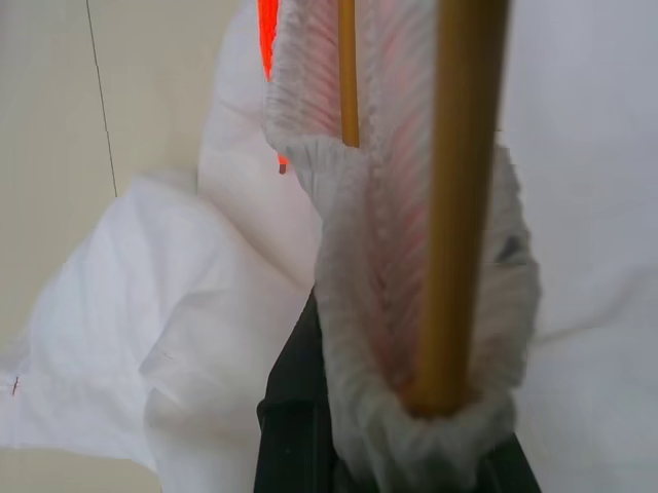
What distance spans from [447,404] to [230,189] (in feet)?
0.440

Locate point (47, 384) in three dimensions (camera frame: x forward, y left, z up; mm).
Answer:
(244, 169, -82)

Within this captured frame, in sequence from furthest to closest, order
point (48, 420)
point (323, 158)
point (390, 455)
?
point (48, 420)
point (323, 158)
point (390, 455)

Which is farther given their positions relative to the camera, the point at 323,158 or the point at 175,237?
the point at 175,237

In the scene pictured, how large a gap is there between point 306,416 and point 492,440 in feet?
0.096

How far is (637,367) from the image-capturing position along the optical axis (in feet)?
0.368

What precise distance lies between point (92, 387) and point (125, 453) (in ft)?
0.195

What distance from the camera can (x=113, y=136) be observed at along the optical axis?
23.0 cm

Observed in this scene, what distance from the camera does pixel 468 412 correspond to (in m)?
0.062

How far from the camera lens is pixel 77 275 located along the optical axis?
206 millimetres

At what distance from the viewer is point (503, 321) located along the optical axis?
7.1cm

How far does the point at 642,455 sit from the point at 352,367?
0.103 m

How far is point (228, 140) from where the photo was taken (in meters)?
0.177

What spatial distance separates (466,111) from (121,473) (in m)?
0.217

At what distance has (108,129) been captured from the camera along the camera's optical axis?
233 mm

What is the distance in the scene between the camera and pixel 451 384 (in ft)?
0.219

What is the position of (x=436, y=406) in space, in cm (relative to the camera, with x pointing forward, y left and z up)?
(6.5, -1.7, -2.5)

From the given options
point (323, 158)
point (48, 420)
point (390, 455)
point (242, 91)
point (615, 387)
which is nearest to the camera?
point (390, 455)

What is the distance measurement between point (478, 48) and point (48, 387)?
28.5 cm

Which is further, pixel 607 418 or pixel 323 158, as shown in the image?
pixel 607 418

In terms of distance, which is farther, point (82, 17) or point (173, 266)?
point (82, 17)

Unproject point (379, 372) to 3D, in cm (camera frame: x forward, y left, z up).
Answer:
(6.6, -0.8, -2.0)

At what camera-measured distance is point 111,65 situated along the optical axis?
0.234 metres
